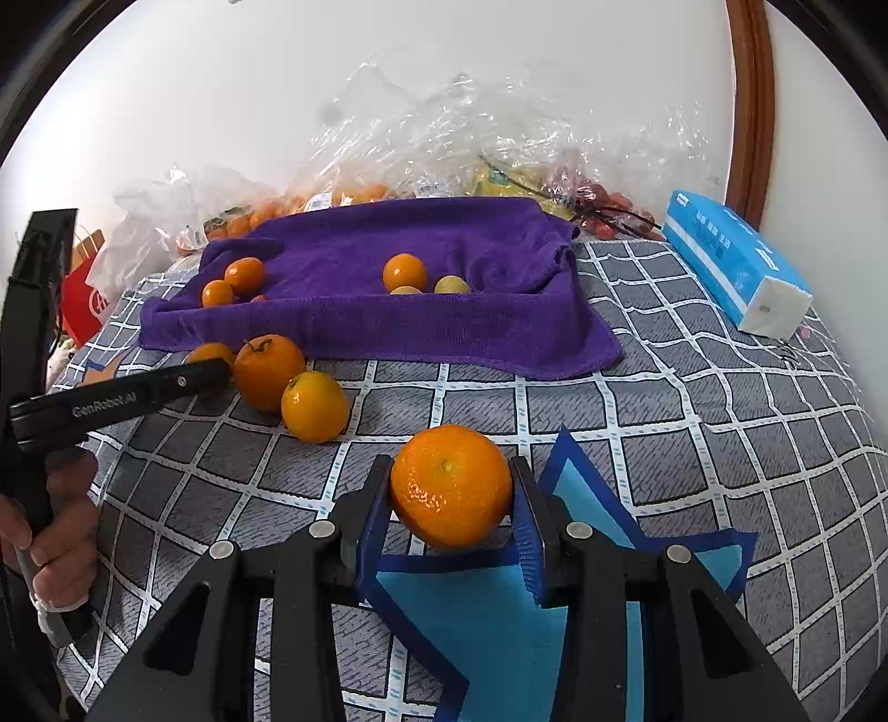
Tell me the distance from the viewpoint to the round mandarin at pixel x=451, y=485. Use cm. A rough figure will do.
10 cm
Can I get the width of the round mandarin at pixel x=451, y=485 (cm)? A rough figure will do.
4 cm
Tell me the distance from the viewpoint to the blue tissue pack at pixel x=732, y=266. Use cm. A rough figure will do.
19 cm
